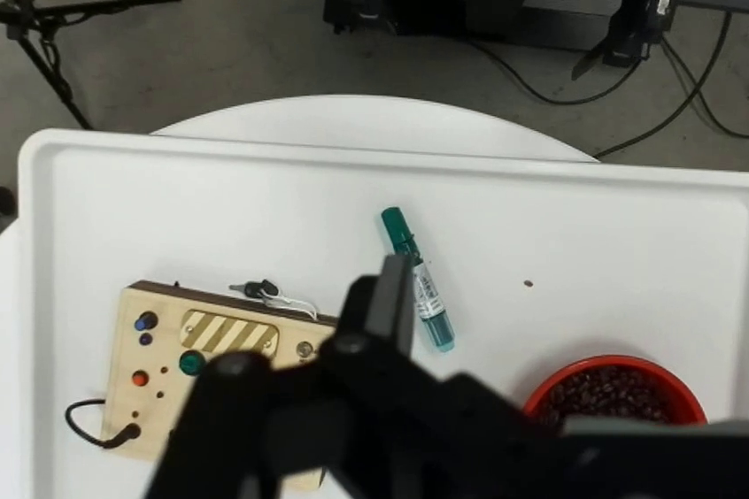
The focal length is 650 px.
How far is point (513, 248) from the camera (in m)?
0.579
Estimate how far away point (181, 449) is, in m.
0.089
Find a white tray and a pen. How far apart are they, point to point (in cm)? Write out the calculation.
White tray: pixel (643, 246), depth ≈ 57.7 cm
Pen: pixel (430, 321), depth ≈ 58.0 cm
Gap across the image ≈ 20.1 cm
Depth gap = 58.0 - 57.7 = 0.3 cm
Straight-line distance = √(gap across the image² + depth gap²) = √(20.1² + 0.3²) = 20.1 cm
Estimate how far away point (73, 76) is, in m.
1.377
